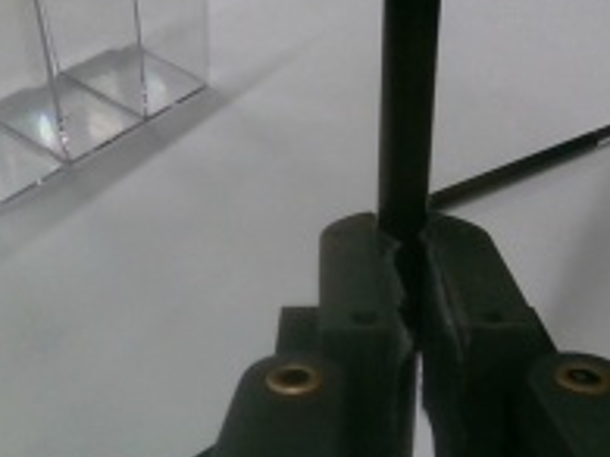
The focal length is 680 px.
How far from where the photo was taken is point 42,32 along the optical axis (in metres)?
0.222

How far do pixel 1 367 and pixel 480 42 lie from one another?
0.289 meters

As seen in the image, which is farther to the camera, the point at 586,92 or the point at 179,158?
the point at 586,92

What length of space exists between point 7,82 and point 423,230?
187 millimetres

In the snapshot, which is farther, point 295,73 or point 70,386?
point 295,73

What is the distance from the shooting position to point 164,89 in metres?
0.293

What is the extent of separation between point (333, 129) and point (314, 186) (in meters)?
0.040

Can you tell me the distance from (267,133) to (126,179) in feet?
0.212

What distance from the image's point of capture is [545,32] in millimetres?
385

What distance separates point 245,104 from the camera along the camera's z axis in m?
0.310

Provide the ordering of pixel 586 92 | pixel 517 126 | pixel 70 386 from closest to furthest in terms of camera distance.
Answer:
1. pixel 70 386
2. pixel 517 126
3. pixel 586 92

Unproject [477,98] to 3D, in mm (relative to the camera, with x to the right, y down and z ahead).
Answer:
(85, -64, 330)

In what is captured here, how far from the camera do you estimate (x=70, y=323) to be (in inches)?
8.46

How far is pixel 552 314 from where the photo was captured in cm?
23.1

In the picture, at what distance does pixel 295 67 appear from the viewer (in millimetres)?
338

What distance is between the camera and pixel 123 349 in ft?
0.686

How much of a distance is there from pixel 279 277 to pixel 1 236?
98mm

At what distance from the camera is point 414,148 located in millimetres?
87

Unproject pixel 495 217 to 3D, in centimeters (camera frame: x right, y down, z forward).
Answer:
(7.6, -0.4, 26.6)

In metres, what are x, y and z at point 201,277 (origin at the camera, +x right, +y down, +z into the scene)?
(-0.035, 0.016, 0.233)

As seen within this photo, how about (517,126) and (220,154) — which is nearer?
(220,154)

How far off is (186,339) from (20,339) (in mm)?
49

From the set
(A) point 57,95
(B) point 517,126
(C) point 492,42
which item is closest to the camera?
(A) point 57,95
